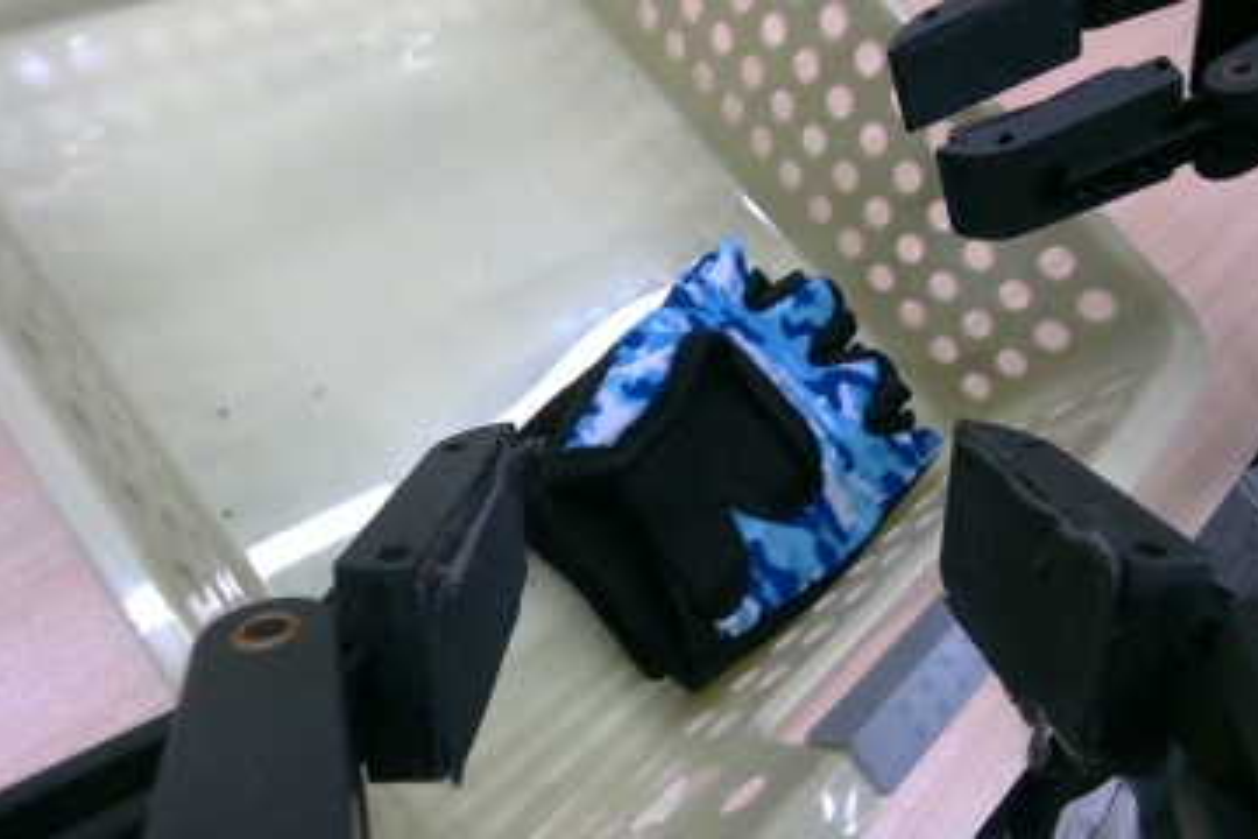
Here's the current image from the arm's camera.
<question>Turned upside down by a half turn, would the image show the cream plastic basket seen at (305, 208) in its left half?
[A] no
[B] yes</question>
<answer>[A]</answer>
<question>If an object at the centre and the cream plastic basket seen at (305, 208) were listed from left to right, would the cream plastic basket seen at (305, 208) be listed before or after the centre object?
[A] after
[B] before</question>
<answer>[B]</answer>
